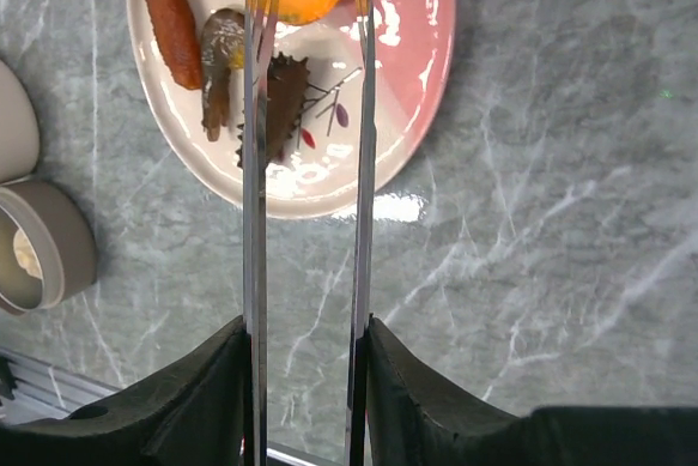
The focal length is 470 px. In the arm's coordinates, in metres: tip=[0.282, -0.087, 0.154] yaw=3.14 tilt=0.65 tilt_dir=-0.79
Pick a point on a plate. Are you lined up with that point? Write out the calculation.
Plate: at (313, 183)
Where the gripper would land, going straight down: (440, 205)
Error right in the image ≈ -0.076 m
Error up in the image ≈ 0.005 m
Image right, in the arm's axes = (cos(yaw), sin(yaw)) = (cos(3.14), sin(3.14)) = (-1.000, 0.002)
Image up, in the arm's axes = (-sin(yaw), cos(yaw)) = (-0.002, -1.000)
Move = error right * image right + error up * image up = -0.076 * (-1.000, 0.002) + 0.005 * (-0.002, -1.000) = (0.076, -0.005) m
New position = tip + move = (0.282, -0.087) + (0.076, -0.005) = (0.358, -0.092) m
Length of the move = sqrt(0.076^2 + (-0.005)^2) = 0.076 m
Lined up (within 0.02 m)? 0.076 >= 0.02, so no
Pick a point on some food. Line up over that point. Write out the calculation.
Food: at (169, 10)
Where the gripper would land, going straight down: (440, 205)
Error right in the image ≈ -0.161 m
Error up in the image ≈ 0.102 m
Image right, in the arm's axes = (cos(yaw), sin(yaw)) = (cos(3.14), sin(3.14)) = (-1.000, 0.002)
Image up, in the arm's axes = (-sin(yaw), cos(yaw)) = (-0.002, -1.000)
Move = error right * image right + error up * image up = -0.161 * (-1.000, 0.002) + 0.102 * (-0.002, -1.000) = (0.161, -0.102) m
New position = tip + move = (0.282, -0.087) + (0.161, -0.102) = (0.443, -0.189) m
Length of the move = sqrt(0.161^2 + (-0.102)^2) = 0.191 m
Lined up before the move (within 0.02 m)? 0.191 >= 0.02, so no
